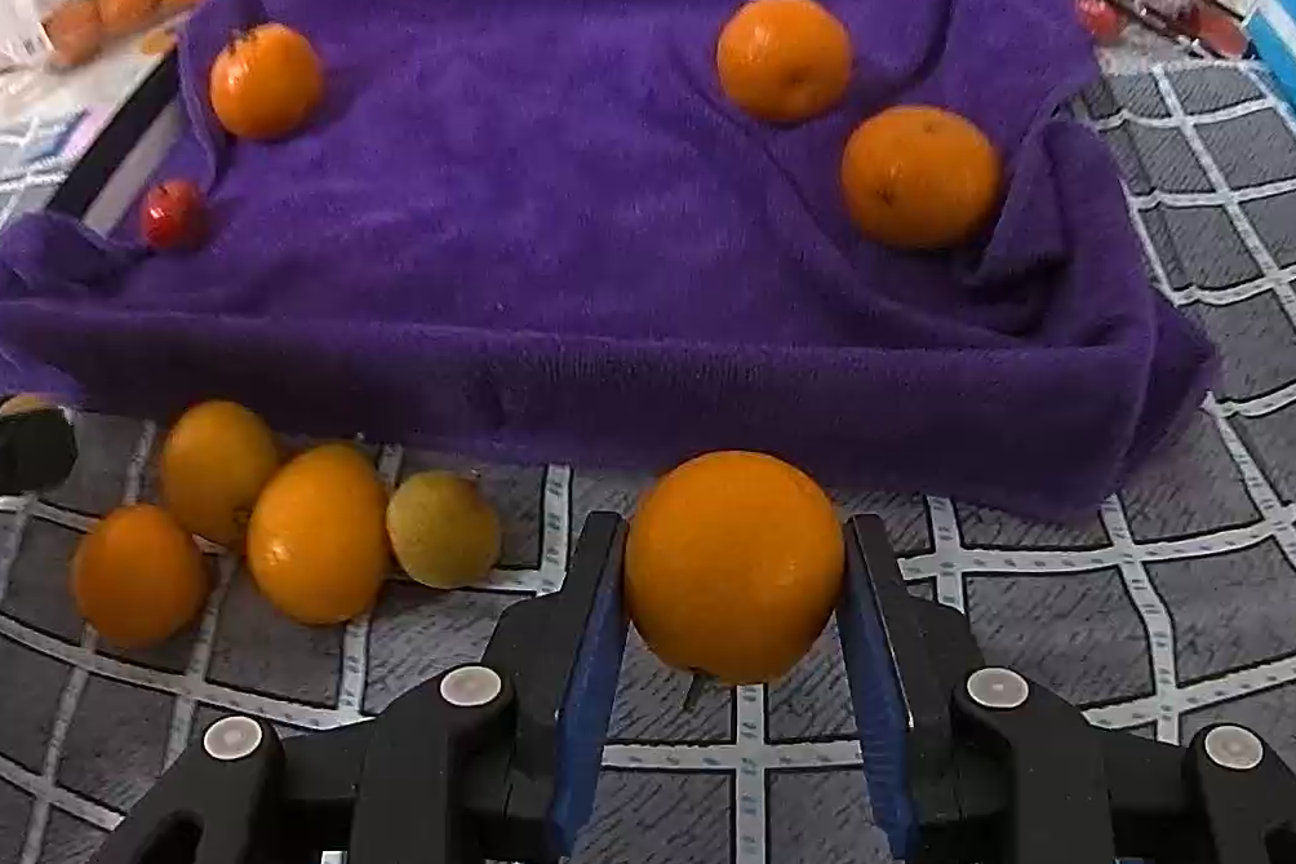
Toward the purple towel near column 527, row 233, the orange near column 736, row 565 must move in the image in this vertical direction: up.
direction to move the orange near column 736, row 565 to reach the purple towel near column 527, row 233, left or right: left
the purple towel near column 527, row 233 is the destination; in depth from the camera, the orange near column 736, row 565 goes farther
